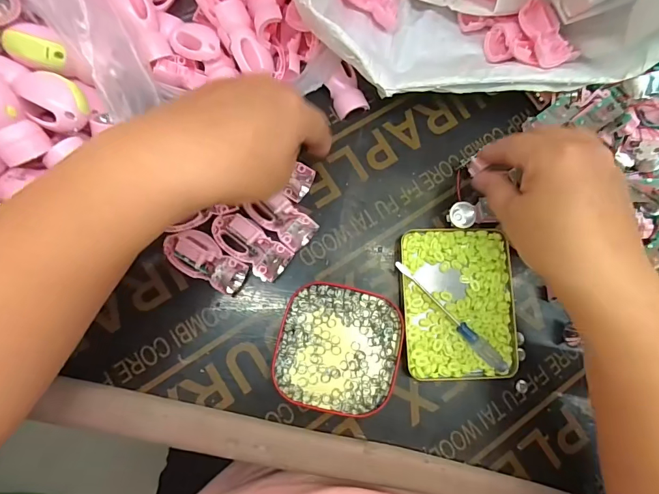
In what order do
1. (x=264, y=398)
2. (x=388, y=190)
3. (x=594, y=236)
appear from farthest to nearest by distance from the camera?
(x=388, y=190) > (x=264, y=398) > (x=594, y=236)

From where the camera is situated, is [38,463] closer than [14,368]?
No

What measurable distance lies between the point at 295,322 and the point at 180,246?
0.110 metres

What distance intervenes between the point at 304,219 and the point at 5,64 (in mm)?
228

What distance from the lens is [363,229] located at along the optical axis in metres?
0.360

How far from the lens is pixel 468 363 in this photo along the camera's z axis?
338 mm

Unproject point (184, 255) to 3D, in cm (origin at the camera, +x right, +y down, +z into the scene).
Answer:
(-11.3, 0.7, 32.5)

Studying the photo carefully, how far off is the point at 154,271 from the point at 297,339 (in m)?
0.130

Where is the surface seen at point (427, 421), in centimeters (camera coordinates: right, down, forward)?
(8.2, 14.6, 33.4)

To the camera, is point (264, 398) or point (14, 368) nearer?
point (14, 368)

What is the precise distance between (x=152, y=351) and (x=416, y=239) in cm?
23.7

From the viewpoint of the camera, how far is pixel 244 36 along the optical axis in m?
0.339

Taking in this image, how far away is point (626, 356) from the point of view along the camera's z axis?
8.75 inches

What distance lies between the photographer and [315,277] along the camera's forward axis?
0.350 m

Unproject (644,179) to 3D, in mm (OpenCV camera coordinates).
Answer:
(267, -57, 327)

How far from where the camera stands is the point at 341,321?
34.5 cm

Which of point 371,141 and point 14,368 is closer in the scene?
point 14,368

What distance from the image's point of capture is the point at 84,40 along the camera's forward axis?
0.876 feet

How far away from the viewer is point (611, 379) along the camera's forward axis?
0.237 m

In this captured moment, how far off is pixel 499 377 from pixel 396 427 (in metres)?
0.097

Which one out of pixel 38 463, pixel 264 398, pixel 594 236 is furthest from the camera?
pixel 38 463

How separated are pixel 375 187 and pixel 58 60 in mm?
251

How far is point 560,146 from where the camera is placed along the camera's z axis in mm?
243
